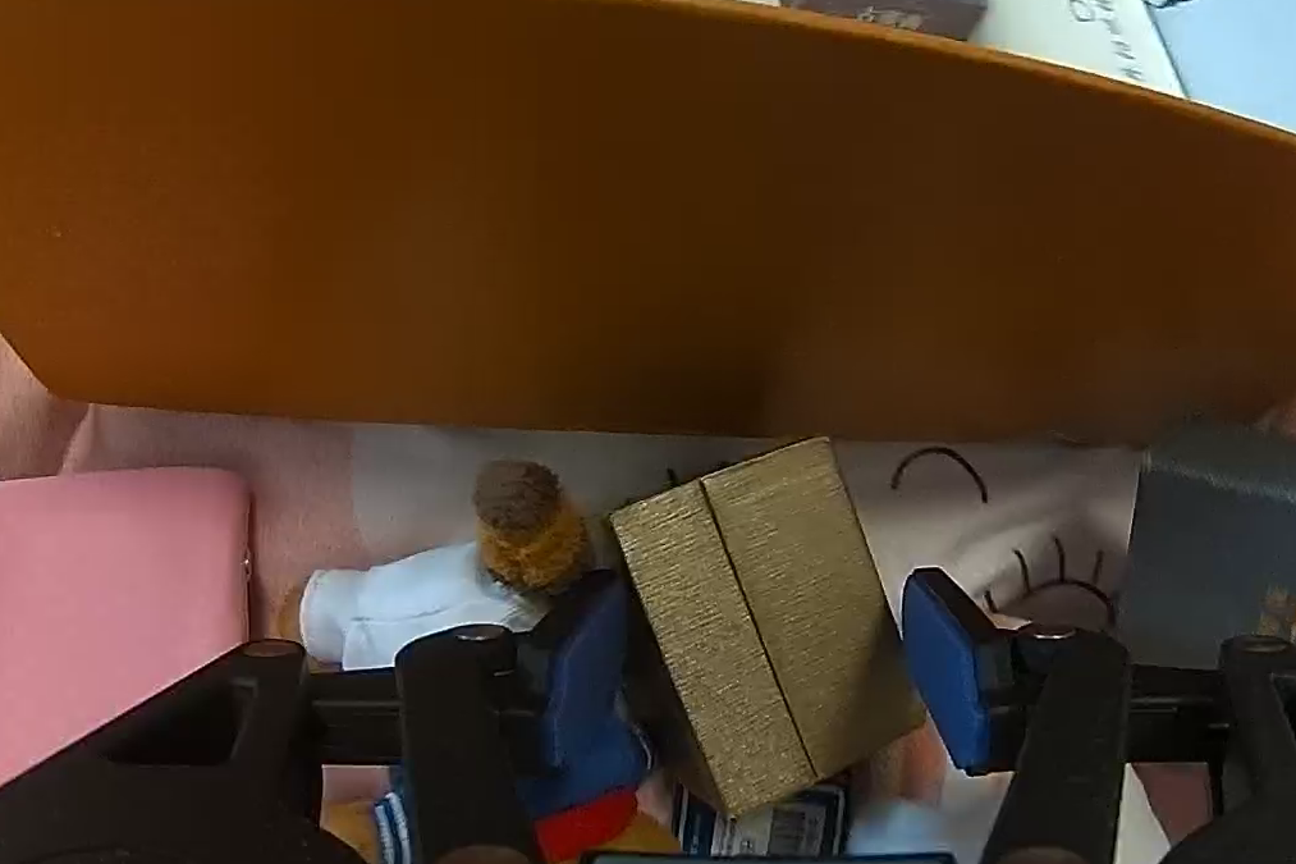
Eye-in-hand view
In the real world, how wide is the gold box at x=779, y=680, in cm? Reply in plain English.

To fit around the gold box at x=779, y=680, the fingers should spread 4.6 cm.

Estimate how far the orange box at x=189, y=85 lies from the gold box at x=779, y=680 in the physical scene. Measure in cm. Reply in plain English.

The 3D distance between the gold box at x=779, y=680 and the orange box at x=189, y=85 comes to 13.2 cm.

Compare the orange box at x=189, y=85 with the grey box at x=1256, y=535: which one is closer to the camera? Reply in plain English.

Between the orange box at x=189, y=85 and the grey box at x=1256, y=535, the one more in the foreground is the orange box.

